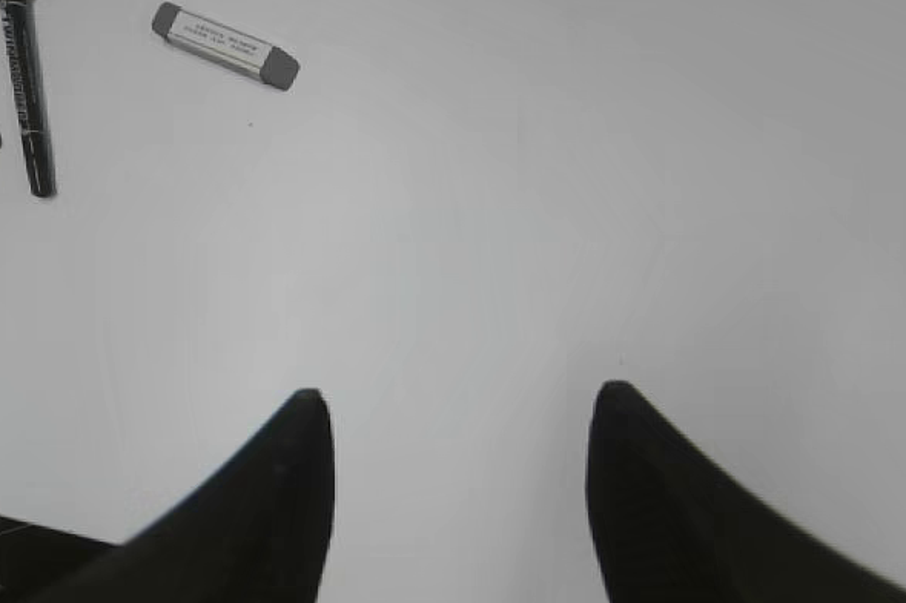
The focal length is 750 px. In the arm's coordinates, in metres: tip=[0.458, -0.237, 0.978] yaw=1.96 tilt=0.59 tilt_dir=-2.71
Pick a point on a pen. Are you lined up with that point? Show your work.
Pen: at (33, 143)
Spot straight below the gripper: (468, 424)
Gap right in the picture ~ -0.188 m
Gap up in the picture ~ 0.122 m
Picture right, in the arm's axes = (cos(yaw), sin(yaw)) = (cos(1.96), sin(1.96)) = (-0.379, 0.925)
Picture up, in the arm's axes = (-sin(yaw), cos(yaw)) = (-0.925, -0.379)
Move = gap right * picture right + gap up * picture up = -0.188 * (-0.379, 0.925) + 0.122 * (-0.925, -0.379) = (-0.042, -0.220) m
Target = tip + move = (0.458, -0.237) + (-0.042, -0.220) = (0.416, -0.457) m
Distance to move = sqrt((-0.042)**2 + (-0.220)**2) = 0.224 m
Lined up (within 0.02 m)? 0.224 >= 0.02, so no
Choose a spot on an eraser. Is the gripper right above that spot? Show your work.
Eraser: at (244, 54)
Spot straight below the gripper: (468, 424)
Gap right in the picture ~ -0.098 m
Gap up in the picture ~ 0.162 m
Picture right, in the arm's axes = (cos(yaw), sin(yaw)) = (cos(1.96), sin(1.96)) = (-0.379, 0.925)
Picture up, in the arm's axes = (-sin(yaw), cos(yaw)) = (-0.925, -0.379)
Move = gap right * picture right + gap up * picture up = -0.098 * (-0.379, 0.925) + 0.162 * (-0.925, -0.379) = (-0.113, -0.152) m
Target = tip + move = (0.458, -0.237) + (-0.113, -0.152) = (0.345, -0.389) m
Distance to move = sqrt((-0.113)**2 + (-0.152)**2) = 0.189 m
Lined up (within 0.02 m)? 0.189 >= 0.02, so no
